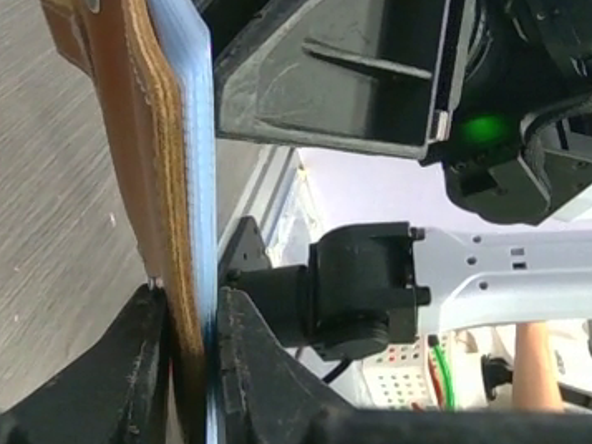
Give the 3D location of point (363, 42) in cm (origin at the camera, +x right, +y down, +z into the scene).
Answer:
(1.8, -4.9, 19.7)

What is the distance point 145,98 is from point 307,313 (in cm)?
42.8

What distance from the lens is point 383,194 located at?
833mm

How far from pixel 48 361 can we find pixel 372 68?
235mm

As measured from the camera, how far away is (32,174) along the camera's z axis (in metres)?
0.35

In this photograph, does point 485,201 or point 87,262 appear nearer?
point 485,201

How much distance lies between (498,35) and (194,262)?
0.706ft

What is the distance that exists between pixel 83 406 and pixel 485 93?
0.865ft

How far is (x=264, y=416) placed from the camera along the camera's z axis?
78 millimetres

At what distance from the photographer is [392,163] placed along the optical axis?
31.96 inches

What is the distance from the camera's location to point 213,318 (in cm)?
11.7

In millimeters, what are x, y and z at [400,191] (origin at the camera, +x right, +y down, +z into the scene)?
(114, -35, 827)

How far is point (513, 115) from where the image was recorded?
315 millimetres

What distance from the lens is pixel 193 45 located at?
4.00 inches

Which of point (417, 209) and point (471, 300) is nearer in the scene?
point (471, 300)

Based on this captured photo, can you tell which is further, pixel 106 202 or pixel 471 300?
pixel 471 300

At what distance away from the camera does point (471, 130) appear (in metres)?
0.32

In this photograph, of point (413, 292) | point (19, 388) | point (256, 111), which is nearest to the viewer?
point (256, 111)

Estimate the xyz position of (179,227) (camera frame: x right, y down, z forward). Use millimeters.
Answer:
(-18, 1, 107)

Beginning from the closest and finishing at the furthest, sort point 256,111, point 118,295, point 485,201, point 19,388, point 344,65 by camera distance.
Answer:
point 256,111
point 344,65
point 19,388
point 485,201
point 118,295

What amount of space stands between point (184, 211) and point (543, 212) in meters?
0.28

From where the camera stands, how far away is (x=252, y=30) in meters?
0.16
